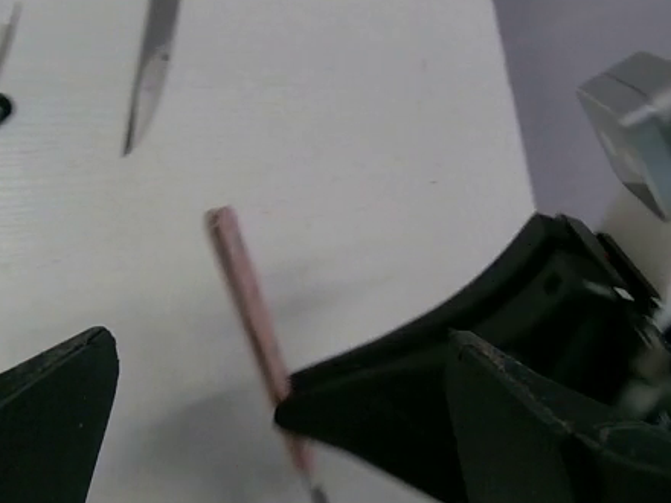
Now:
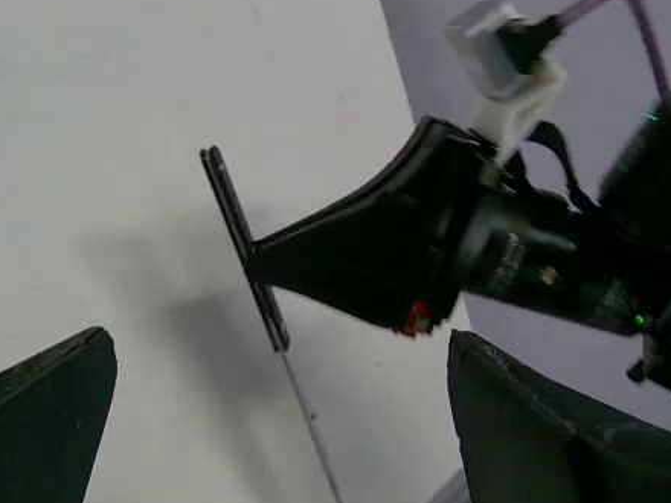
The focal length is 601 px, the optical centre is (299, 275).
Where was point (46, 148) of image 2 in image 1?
[83, 172]
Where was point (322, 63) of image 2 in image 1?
[405, 32]
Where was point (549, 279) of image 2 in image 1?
moved
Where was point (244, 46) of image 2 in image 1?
[313, 24]
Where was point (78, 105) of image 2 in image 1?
[119, 119]
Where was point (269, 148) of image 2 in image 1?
[335, 141]
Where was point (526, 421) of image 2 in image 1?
on the gripper
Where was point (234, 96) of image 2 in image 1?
[297, 86]
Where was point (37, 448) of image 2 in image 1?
on the gripper
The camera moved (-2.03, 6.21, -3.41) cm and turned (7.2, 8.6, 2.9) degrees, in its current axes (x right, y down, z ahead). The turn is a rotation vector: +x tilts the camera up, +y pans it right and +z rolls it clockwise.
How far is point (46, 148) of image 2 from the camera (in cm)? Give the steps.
Same point in image 1: (83, 172)
Lens distortion: small
Corrected for the turn = (83, 172) rotated by (-7.2, -8.6, -2.9) degrees = (-25, 258)
Disparity in y = 258 - 148 = 110 px
Pixels from centre = 258 - 275 = -17 px
Depth = (focal length * move down - pixels from centre * move ahead) / disparity = (601 * 6.21 - (-17) * (-3.41)) / 110 = (3732.21 - 57.97) / 110 = 3674.24 / 110 = 33.4 cm
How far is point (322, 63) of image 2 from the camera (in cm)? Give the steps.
Same point in image 1: (405, 32)
Lens distortion: small
Corrected for the turn = (405, 32) rotated by (-7.2, -8.6, -2.9) degrees = (301, 116)
Disparity in y = 116 - 63 = 53 px
Pixels from centre = 116 - 275 = -159 px
Depth = (focal length * move down - pixels from centre * move ahead) / disparity = (601 * 6.21 - (-159) * (-3.41)) / 53 = (3732.21 - 542.19) / 53 = 3190.02 / 53 = 60.2 cm
